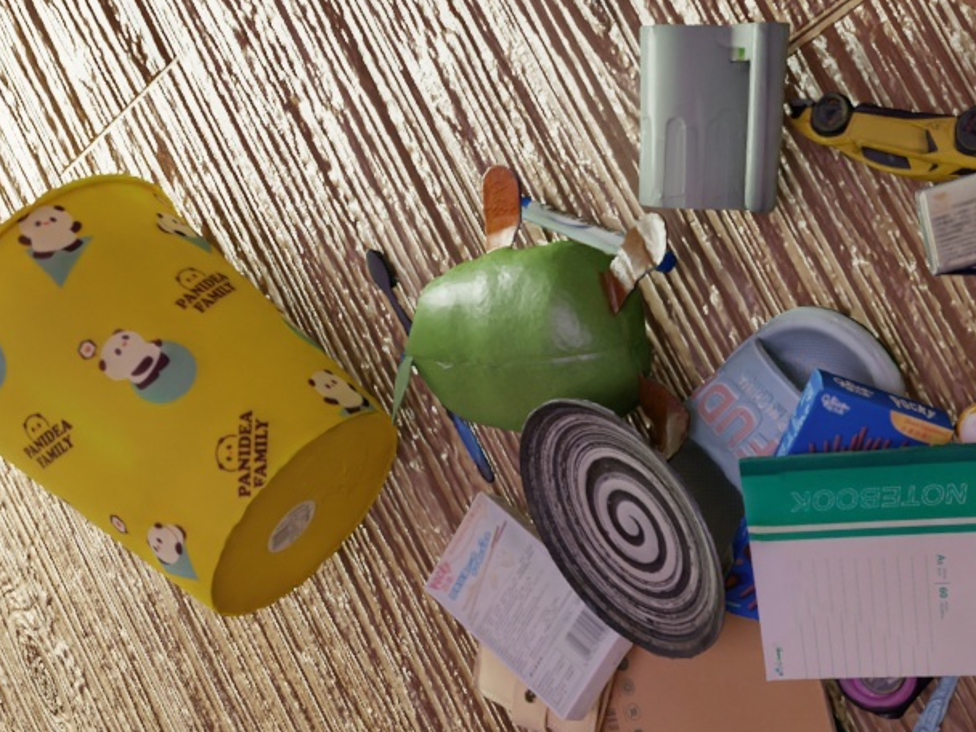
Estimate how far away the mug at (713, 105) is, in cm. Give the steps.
Edges: (713, 25), (713, 210)
Actual size across the line of sight ≈ 10.7 cm
Size in pixels = 210 − 25 = 185 px
Focal length ≈ 1470 px
Depth = focal length × actual size / size in pixels = 1470 × 10.7 / 185 = 85.0 cm
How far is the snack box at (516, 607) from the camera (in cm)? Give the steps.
Edges: (452, 538), (607, 683)
Actual size across the line of sight ≈ 14.5 cm
Size in pixels = √((607 − 452)² + (683 − 538)²) = 212 px
Depth = focal length × actual size / size in pixels = 1470 × 14.5 / 212 = 100.5 cm
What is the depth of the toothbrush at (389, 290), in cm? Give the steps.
Edges: (368, 248), (495, 478)
Actual size across the line of sight ≈ 18.7 cm
Size in pixels = √((495 − 368)² + (478 − 248)²) = 263 px
Depth = focal length × actual size / size in pixels = 1470 × 18.7 / 263 = 104.5 cm
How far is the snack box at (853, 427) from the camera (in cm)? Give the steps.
Edges: (727, 609), (943, 410)
Actual size across the line of sight ≈ 17.2 cm
Size in pixels = √((943 − 727)² + (609 − 410)²) = 294 px
Depth = focal length × actual size / size in pixels = 1470 × 17.2 / 294 = 86.0 cm
